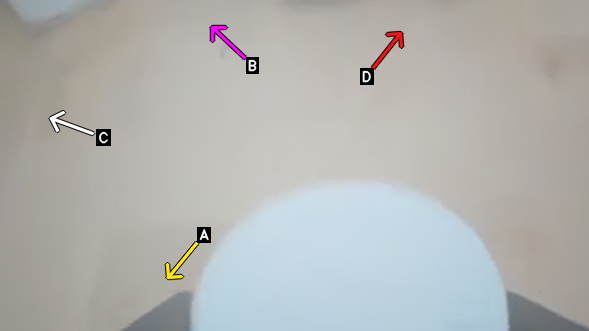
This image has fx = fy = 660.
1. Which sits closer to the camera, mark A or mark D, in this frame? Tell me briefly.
The closer one is mark A.
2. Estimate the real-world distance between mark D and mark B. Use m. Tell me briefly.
Straight line: 0.083 metres.
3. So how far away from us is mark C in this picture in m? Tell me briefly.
Roughly 0.270 metres.
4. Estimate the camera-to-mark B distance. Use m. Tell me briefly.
Roughly 0.297 metres.
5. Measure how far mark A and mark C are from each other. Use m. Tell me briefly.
About 0.102 metres.
